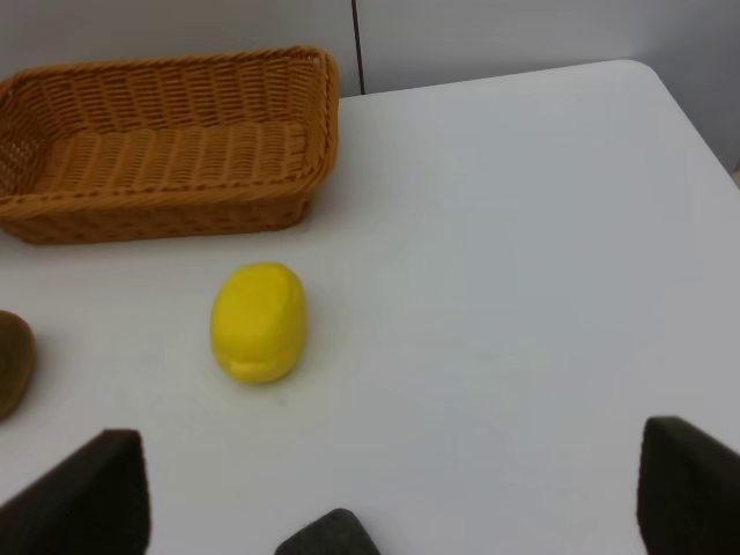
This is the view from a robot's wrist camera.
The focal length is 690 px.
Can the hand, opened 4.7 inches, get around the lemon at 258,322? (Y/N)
Y
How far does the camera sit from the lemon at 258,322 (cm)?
41.9
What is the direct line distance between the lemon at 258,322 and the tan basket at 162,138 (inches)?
12.1
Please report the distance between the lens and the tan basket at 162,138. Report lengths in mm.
652
